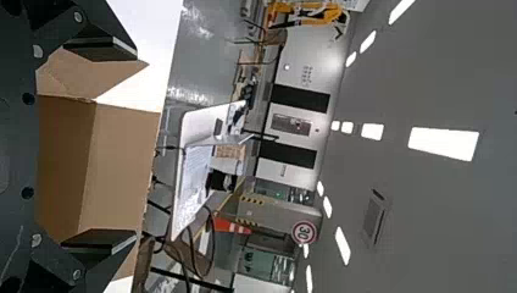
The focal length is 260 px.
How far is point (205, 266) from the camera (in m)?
2.070
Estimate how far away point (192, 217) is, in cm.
140.0
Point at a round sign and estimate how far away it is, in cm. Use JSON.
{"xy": [304, 232], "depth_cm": 489.2}
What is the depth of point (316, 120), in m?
10.271
